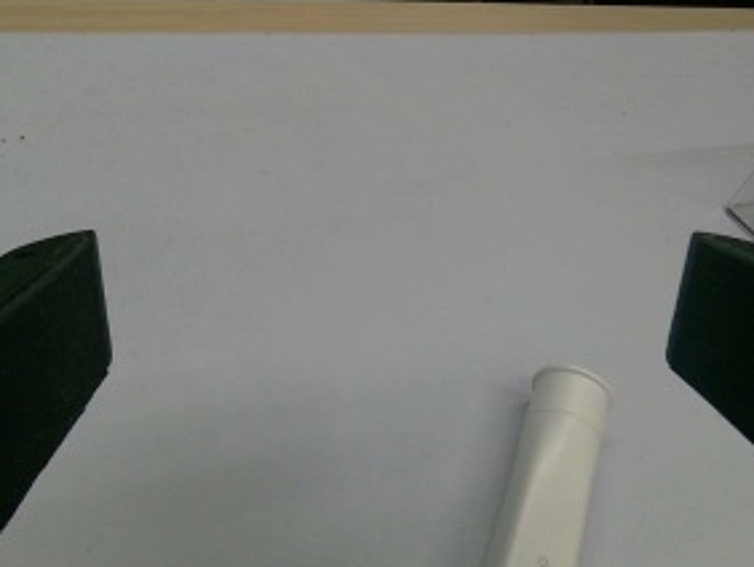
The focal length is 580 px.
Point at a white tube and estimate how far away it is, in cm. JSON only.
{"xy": [536, 533], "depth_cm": 15.6}
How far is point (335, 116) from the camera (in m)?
0.321
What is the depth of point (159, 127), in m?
0.292
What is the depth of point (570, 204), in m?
0.297
